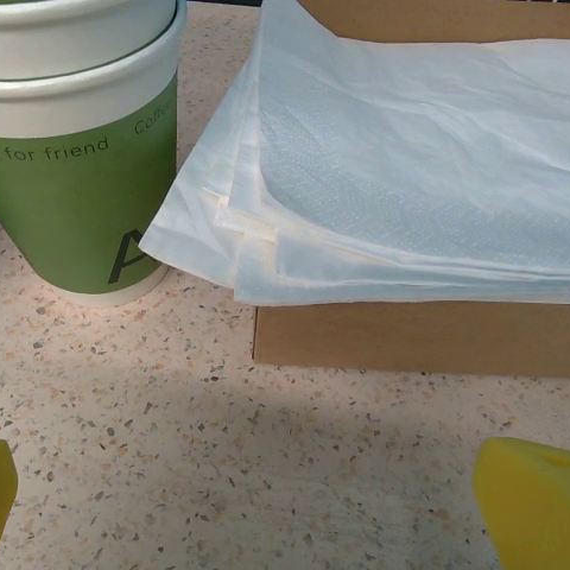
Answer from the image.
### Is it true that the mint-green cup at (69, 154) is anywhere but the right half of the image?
Yes.

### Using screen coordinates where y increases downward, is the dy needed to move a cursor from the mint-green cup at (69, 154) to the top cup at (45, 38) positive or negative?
Negative.

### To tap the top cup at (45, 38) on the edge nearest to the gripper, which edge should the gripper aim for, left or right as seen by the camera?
Right.

